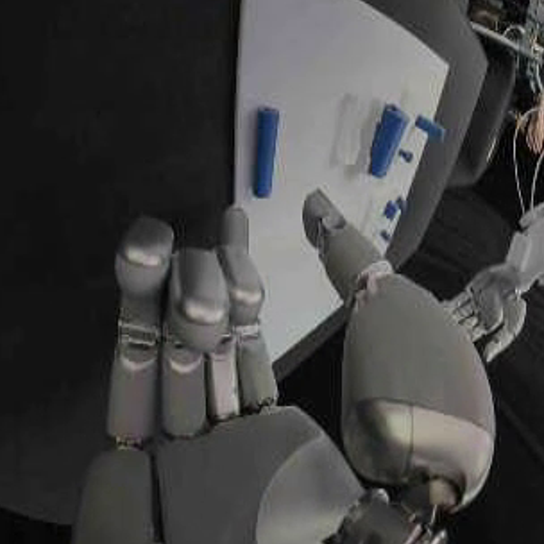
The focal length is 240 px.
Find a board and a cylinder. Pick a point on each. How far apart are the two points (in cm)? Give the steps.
Board: at (305, 42), depth ≈ 13.6 cm
Cylinder: at (389, 138), depth ≈ 21.0 cm
Gap across the image ≈ 9.3 cm
Depth gap = 21.0 − 13.6 = 7.4 cm
Straight-line distance = √(gap across the image² + depth gap²) = √(9.3² + 7.4²) = 11.9 cm
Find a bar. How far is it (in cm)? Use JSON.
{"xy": [263, 149], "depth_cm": 14.6}
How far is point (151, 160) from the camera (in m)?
0.122
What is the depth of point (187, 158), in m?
0.136
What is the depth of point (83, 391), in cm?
16.2
